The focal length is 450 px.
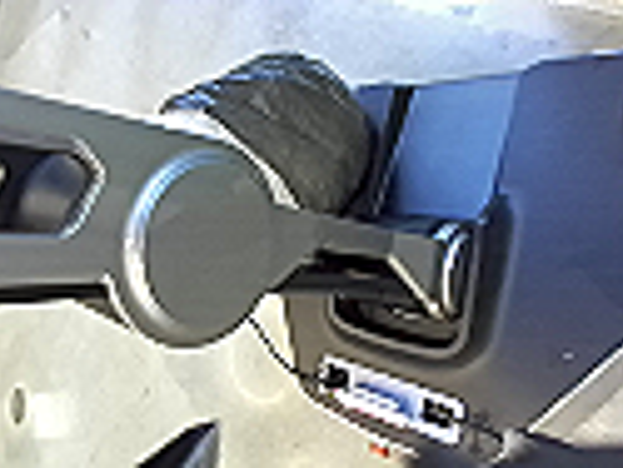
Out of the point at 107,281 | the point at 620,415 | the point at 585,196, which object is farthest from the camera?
the point at 620,415

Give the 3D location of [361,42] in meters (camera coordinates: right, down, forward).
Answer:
(0.114, -0.443, 1.038)

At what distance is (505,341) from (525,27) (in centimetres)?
59.6

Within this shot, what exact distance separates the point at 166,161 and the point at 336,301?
461 mm

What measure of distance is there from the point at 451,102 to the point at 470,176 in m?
0.121

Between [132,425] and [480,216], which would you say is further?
[132,425]

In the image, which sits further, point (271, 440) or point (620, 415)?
point (271, 440)

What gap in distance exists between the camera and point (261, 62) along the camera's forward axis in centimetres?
58.7

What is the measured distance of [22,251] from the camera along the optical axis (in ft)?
0.662

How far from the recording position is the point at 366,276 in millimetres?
463

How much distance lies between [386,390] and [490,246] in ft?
0.767

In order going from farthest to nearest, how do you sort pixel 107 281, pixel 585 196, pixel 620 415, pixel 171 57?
pixel 171 57, pixel 620 415, pixel 585 196, pixel 107 281

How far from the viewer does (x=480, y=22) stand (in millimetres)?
864

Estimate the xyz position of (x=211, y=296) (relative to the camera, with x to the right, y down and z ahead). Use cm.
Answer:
(-6.2, 3.9, 28.1)

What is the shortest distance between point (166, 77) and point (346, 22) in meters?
0.769

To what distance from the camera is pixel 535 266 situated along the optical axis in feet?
1.676

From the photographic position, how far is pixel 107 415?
1.524 m

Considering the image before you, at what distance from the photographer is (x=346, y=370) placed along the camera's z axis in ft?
2.140

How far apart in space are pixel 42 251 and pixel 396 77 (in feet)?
2.911

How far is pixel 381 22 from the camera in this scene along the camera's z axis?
101.1 centimetres

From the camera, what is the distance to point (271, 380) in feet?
3.664

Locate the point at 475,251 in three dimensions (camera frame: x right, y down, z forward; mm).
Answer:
(193, 21, 533)

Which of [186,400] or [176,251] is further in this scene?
[186,400]
